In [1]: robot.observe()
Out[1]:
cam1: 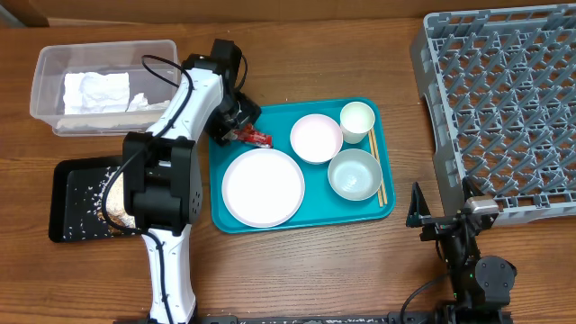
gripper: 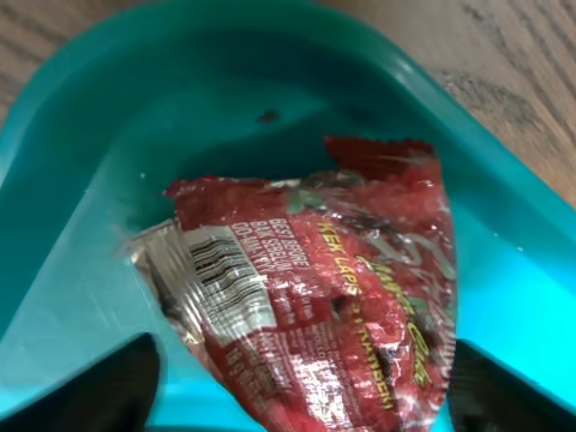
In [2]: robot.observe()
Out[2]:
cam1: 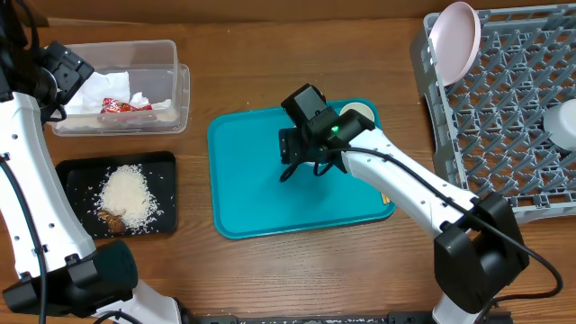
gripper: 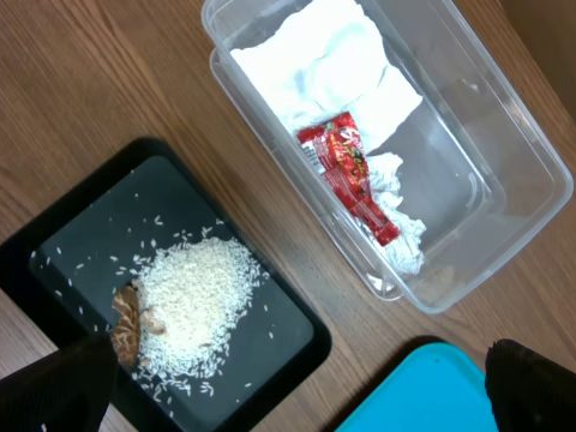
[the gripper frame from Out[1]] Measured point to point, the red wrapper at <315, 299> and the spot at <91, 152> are 5.6 centimeters apart.
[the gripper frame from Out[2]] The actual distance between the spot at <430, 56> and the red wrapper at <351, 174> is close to 15.4 centimeters.
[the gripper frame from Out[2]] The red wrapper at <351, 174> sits 37.3 centimeters from the camera.
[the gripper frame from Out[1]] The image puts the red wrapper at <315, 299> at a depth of 7.1 centimeters.
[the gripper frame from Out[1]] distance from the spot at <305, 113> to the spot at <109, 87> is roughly 3.9 centimeters
